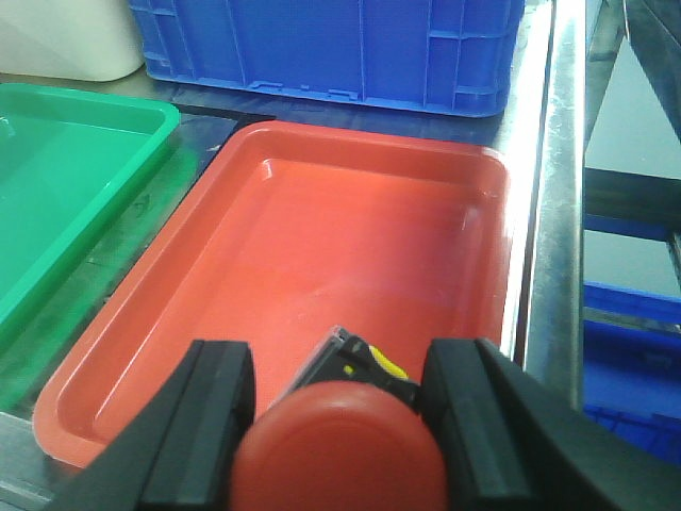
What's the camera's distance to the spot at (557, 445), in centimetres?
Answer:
7.4cm
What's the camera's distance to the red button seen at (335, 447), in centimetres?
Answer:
8.4cm
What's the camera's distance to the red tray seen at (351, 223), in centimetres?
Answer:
44.1cm
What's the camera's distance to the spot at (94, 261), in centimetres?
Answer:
43.5cm
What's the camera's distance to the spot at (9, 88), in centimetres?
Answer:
58.2cm
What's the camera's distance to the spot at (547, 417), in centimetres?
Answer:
8.1cm
